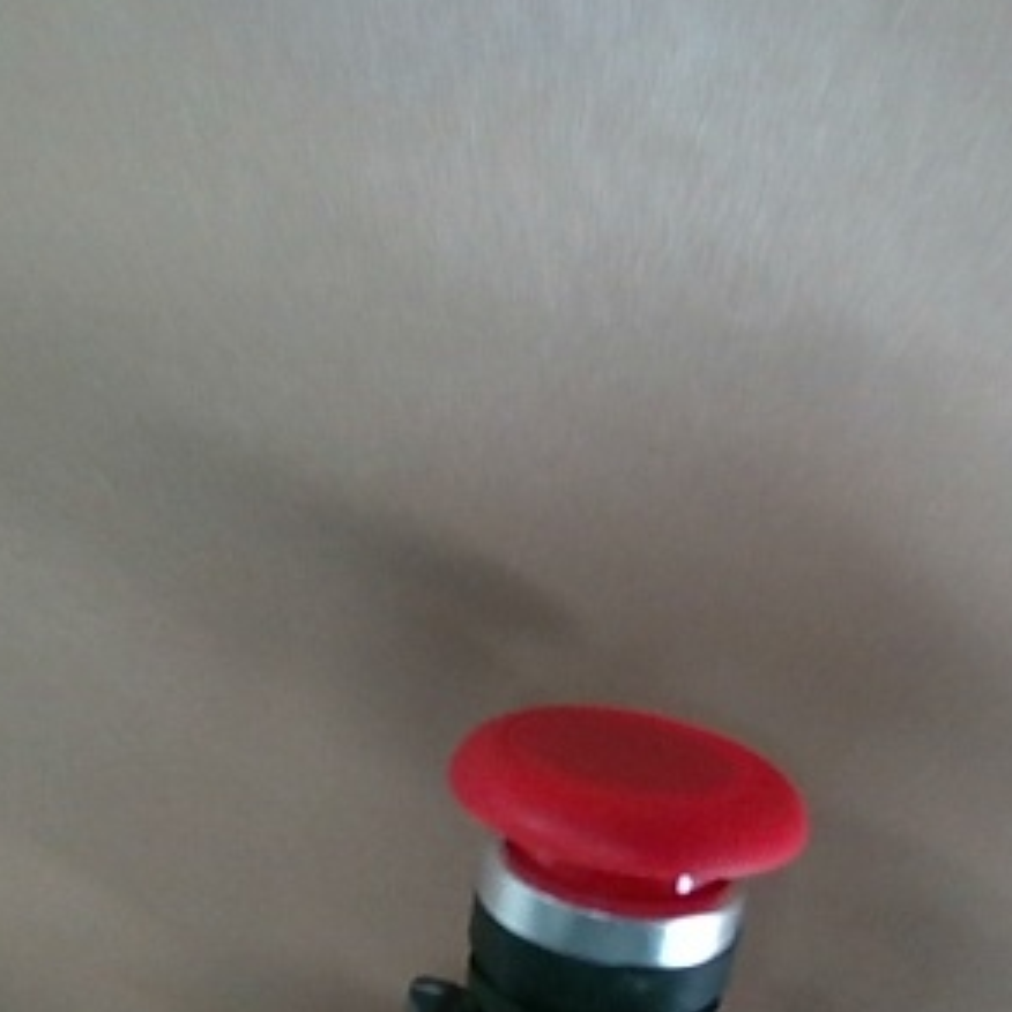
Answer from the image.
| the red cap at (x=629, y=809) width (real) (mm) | 39 |
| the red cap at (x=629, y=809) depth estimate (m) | 0.142 |
